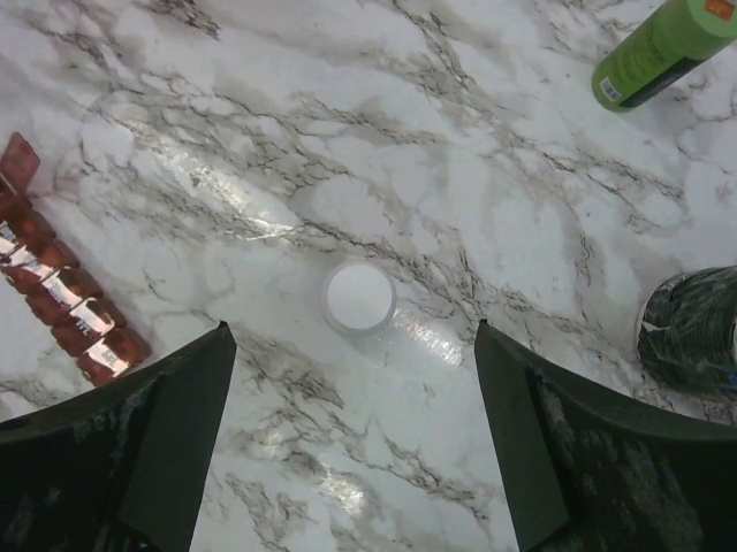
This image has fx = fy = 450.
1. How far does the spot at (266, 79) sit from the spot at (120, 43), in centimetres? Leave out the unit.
11.8
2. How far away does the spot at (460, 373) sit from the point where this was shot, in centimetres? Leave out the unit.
35.5
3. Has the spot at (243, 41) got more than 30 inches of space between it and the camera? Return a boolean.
false
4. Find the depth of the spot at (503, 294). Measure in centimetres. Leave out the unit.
36.2
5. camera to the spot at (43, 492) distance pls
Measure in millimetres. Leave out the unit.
64
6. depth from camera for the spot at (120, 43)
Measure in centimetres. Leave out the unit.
35.3
